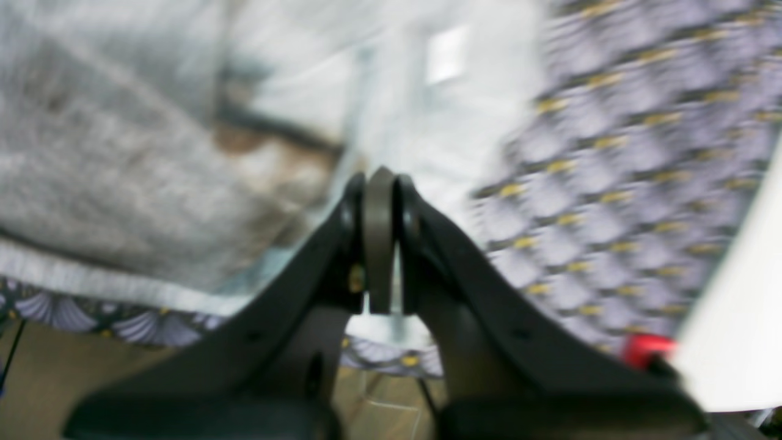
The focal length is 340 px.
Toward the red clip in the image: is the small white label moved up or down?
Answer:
down
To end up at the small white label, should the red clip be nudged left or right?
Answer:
left
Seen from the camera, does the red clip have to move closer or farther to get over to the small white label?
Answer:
closer
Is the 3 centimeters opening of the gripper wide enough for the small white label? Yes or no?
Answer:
yes
